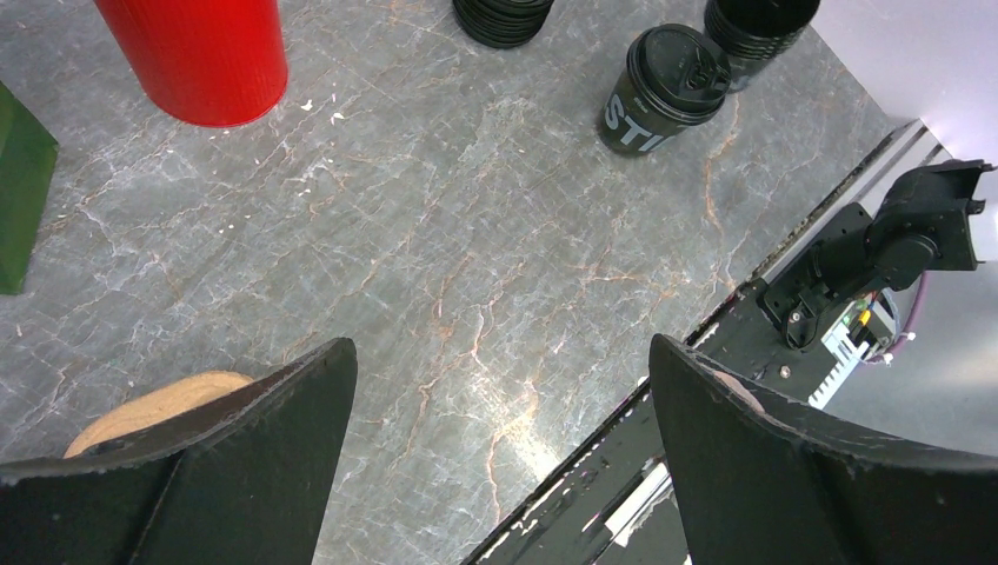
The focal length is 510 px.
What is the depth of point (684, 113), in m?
0.401
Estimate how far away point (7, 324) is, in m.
0.313
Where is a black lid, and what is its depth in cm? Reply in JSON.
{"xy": [684, 61], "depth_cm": 40.7}
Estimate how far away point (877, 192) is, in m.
0.591
